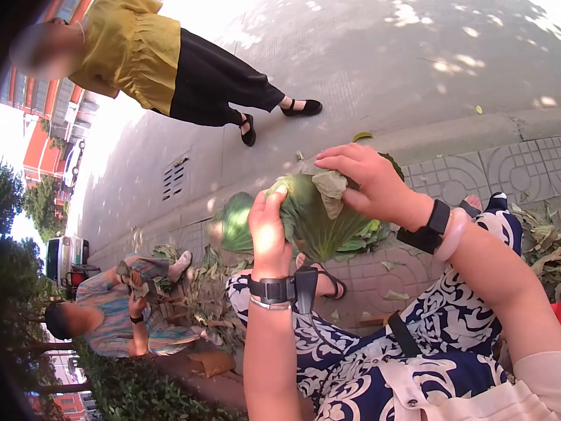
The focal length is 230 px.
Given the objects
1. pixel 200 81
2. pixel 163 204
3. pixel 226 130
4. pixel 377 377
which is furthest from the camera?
pixel 163 204

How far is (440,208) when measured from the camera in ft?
0.813

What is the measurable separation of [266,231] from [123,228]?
285.5 cm

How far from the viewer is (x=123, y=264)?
0.794m

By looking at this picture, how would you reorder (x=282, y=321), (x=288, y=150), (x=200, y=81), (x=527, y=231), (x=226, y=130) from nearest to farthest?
(x=282, y=321)
(x=527, y=231)
(x=200, y=81)
(x=288, y=150)
(x=226, y=130)

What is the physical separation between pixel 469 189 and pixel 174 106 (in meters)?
1.249

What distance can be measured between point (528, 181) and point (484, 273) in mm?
714

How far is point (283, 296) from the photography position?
317mm

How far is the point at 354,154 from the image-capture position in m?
0.290

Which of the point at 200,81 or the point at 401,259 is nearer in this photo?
the point at 401,259

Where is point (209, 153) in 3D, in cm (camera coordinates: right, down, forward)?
(-52.3, -40.4, 158.8)

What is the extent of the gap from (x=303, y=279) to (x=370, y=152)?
0.666 ft

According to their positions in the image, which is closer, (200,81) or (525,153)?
(525,153)

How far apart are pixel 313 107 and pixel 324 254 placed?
0.880m

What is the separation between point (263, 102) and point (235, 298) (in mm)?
954

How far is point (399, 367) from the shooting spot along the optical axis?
220 mm

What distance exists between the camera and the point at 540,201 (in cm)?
42.8

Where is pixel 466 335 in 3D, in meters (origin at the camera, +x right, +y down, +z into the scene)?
(0.305, 0.218, 0.258)

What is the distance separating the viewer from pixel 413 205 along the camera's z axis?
261 mm

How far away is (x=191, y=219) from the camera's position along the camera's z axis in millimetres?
1475

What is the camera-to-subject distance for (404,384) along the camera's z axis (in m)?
0.183

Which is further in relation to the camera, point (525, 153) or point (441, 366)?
point (525, 153)

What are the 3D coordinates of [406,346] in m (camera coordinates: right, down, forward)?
(0.227, 0.262, 0.339)
